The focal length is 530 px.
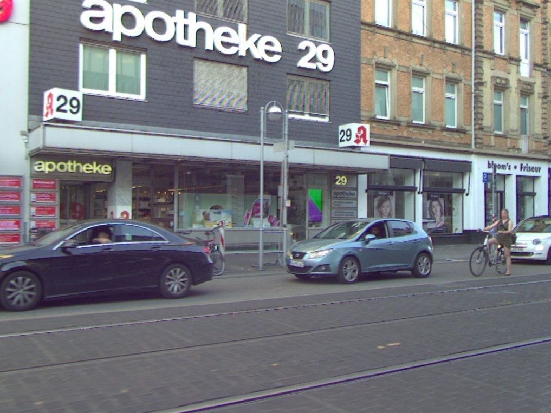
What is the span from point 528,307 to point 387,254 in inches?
182

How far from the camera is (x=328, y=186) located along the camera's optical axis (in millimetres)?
21609

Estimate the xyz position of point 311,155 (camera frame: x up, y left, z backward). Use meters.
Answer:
(1.71, -1.19, -18.89)

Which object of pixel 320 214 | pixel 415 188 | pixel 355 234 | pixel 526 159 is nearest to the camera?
pixel 355 234

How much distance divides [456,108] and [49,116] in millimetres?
19428

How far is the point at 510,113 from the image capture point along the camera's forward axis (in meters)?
28.9

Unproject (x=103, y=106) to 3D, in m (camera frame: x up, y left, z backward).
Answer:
(2.96, 5.30, -15.87)

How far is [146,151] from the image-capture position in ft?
49.5

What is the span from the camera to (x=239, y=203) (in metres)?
19.5

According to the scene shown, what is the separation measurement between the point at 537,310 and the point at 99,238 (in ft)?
22.1

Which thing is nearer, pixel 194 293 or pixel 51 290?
pixel 51 290

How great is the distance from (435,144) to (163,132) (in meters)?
14.5

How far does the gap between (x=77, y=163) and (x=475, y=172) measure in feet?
63.5

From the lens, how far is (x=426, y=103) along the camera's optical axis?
25217mm

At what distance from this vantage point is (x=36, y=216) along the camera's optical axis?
14.7 m

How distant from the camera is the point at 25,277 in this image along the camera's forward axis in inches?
310

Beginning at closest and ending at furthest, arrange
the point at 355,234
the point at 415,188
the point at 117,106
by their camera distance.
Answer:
the point at 355,234
the point at 117,106
the point at 415,188

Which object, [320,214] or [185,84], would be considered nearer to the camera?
[185,84]

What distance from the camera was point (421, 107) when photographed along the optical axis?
83.0 ft

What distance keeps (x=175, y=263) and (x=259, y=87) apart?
1136 cm

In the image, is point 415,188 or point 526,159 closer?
point 415,188

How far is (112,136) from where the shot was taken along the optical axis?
1442 centimetres

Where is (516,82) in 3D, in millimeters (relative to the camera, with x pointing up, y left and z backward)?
(6140, -12126, -29110)
